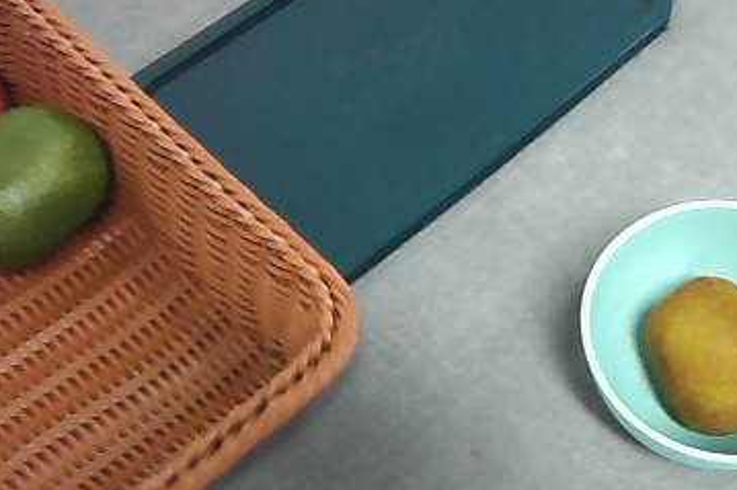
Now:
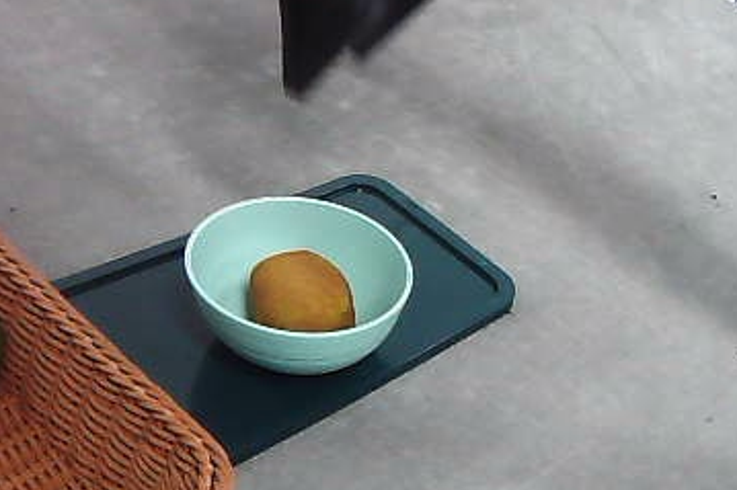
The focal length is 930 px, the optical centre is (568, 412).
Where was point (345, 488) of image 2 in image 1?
[487, 287]
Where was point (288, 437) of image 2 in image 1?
[421, 229]
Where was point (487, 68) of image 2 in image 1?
out of view
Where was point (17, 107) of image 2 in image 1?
out of view
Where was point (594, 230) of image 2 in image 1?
out of view
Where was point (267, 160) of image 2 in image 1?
out of view
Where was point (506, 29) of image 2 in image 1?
out of view
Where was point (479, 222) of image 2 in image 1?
out of view
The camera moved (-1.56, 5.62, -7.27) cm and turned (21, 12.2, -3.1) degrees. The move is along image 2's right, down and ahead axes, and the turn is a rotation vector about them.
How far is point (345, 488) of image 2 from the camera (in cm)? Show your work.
Match in image 1: (487, 287)
Lens distortion: small
Corrected for the turn = (487, 287) rotated by (-21, -12.2, 3.1) degrees = (273, 626)
Shift in y = 626 - 488 = 138 px
Pixels from centre = 626 - 412 = 214 px
Depth = (focal length * move down - pixels from centre * move ahead) / shift = (930 * 5.62 - 214 * (-7.27)) / 138 = (5226.6 - (-1555.78)) / 138 = 6782.38 / 138 = 49.1 cm
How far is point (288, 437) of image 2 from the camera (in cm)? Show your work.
Match in image 1: (421, 229)
Lens distortion: small
Corrected for the turn = (421, 229) rotated by (-21, -12.2, 3.1) degrees = (208, 561)
Shift in y = 561 - 437 = 124 px
Pixels from centre = 561 - 412 = 149 px
Depth = (focal length * move down - pixels from centre * move ahead) / shift = (930 * 5.62 - 149 * (-7.27)) / 124 = (5226.6 - (-1083.23)) / 124 = 6309.83 / 124 = 50.9 cm
